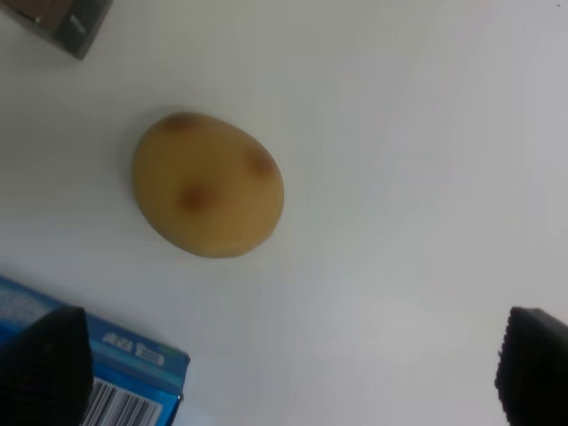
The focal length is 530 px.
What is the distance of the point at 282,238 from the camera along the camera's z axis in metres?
0.300

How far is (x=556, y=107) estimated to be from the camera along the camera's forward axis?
31.7 centimetres

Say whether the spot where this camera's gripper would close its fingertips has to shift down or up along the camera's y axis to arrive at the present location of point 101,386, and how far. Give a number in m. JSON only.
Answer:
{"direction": "down", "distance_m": 0.044}

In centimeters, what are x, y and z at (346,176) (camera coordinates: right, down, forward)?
(3.7, -2.3, 30.3)

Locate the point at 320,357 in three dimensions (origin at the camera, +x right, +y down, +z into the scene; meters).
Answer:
(0.022, 0.081, 0.307)

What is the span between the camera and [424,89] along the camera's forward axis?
0.306 m

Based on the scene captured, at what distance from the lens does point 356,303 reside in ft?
1.011

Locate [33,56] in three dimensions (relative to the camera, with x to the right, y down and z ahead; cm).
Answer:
(-12.8, -8.2, 27.8)

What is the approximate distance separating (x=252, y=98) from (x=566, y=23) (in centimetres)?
19.0

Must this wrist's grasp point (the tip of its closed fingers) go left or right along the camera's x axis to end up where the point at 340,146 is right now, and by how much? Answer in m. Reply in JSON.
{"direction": "right", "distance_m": 0.028}

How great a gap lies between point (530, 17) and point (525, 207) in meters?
0.110

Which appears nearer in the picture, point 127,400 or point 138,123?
point 127,400

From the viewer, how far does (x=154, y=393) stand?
9.45 inches

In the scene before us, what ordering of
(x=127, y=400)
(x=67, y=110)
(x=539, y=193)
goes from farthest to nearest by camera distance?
(x=539, y=193) > (x=67, y=110) > (x=127, y=400)

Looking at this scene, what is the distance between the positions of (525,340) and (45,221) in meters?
0.247

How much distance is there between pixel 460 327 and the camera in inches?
12.49

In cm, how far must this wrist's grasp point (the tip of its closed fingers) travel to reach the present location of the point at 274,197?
14.5

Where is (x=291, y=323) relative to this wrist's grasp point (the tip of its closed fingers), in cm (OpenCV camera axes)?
(0.1, 3.0, 18.4)

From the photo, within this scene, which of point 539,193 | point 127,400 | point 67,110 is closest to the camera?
point 127,400

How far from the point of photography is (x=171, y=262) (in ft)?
0.961

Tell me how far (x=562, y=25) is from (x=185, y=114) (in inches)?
8.86

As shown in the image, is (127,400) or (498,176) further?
(498,176)

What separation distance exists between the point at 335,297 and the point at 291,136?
95 mm

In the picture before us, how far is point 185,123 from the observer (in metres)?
0.255

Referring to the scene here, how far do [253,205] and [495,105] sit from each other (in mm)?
162

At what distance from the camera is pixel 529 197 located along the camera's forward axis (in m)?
0.318
